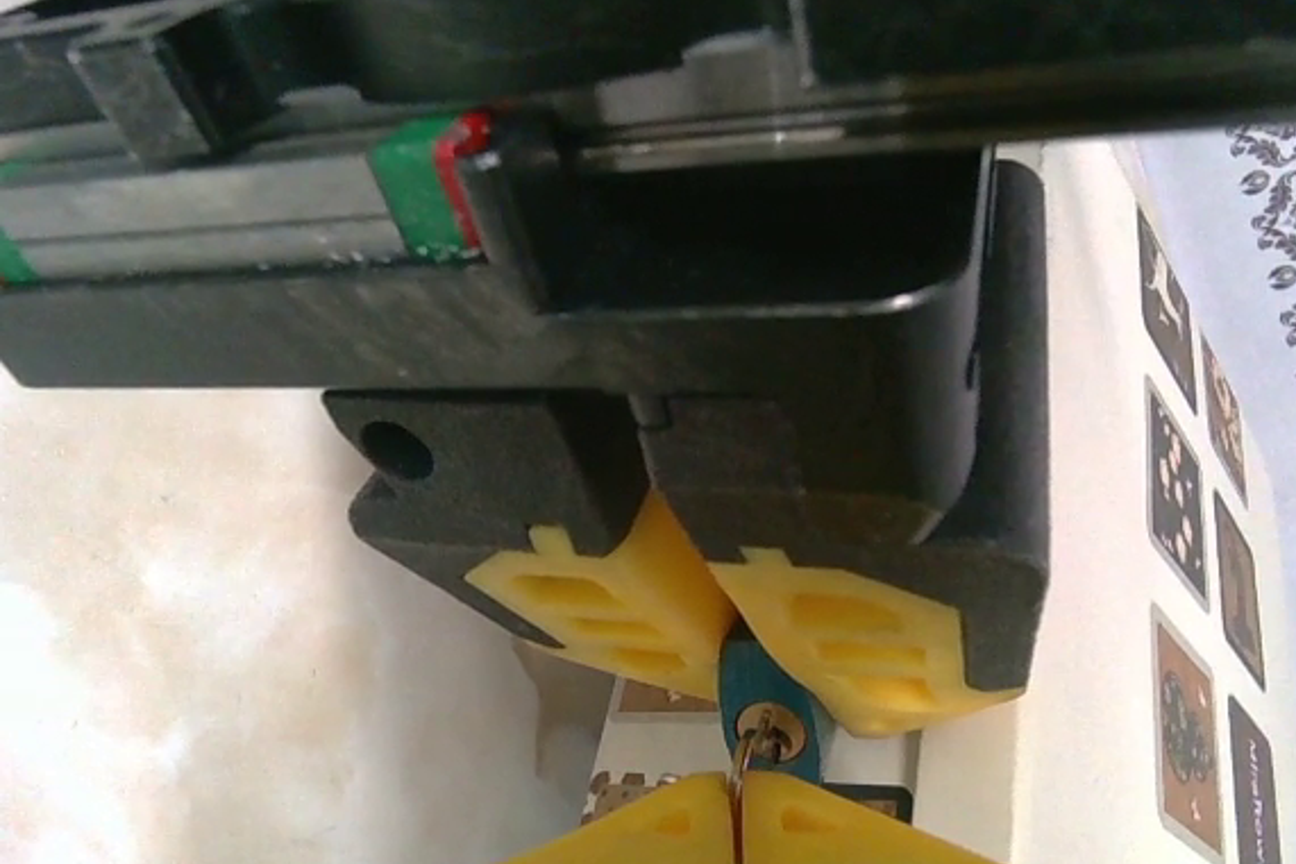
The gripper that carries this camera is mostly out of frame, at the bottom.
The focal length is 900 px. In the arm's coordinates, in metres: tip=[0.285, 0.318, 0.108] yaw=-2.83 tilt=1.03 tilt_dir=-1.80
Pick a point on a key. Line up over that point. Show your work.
Key: at (736, 790)
Where the gripper would land: (384, 827)
Offset right in the image ≈ -0.005 m (measured in the arm's xy plane; from this camera angle, the point appears right of the landing spot)
Offset up in the image ≈ 0.003 m
Image right, in the arm's axes = (cos(yaw), sin(yaw)) = (cos(-2.83), sin(-2.83)) = (-0.952, -0.307)
Image up, in the arm's axes = (-sin(yaw), cos(yaw)) = (0.307, -0.952)
Move = offset right · image right + offset up · image up = -0.005 · (-0.952, -0.307) + 0.003 · (0.307, -0.952) = (0.006, -0.001) m
New position = tip + move = (0.285, 0.318) + (0.006, -0.001) = (0.291, 0.317) m
Length of the move = √(0.006² + (-0.001)²) = 0.006 m
Lined up to begin with (within 0.02 m)? 0.006 < 0.02, so yes
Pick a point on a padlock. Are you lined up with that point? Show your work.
Padlock: at (741, 681)
Where the gripper would land: (384, 827)
Offset right in the image ≈ 0.001 m
Offset up in the image ≈ 0.014 m
Image right, in the arm's axes = (cos(yaw), sin(yaw)) = (cos(-2.83), sin(-2.83)) = (-0.952, -0.307)
Image up, in the arm's axes = (-sin(yaw), cos(yaw)) = (0.307, -0.952)
Move = offset right · image right + offset up · image up = 0.001 · (-0.952, -0.307) + 0.014 · (0.307, -0.952) = (0.003, -0.014) m
New position = tip + move = (0.285, 0.318) + (0.003, -0.014) = (0.288, 0.304) m
Length of the move = √(0.003² + (-0.014)²) = 0.014 m
Lined up (within 0.02 m)? 0.014 < 0.02, so yes
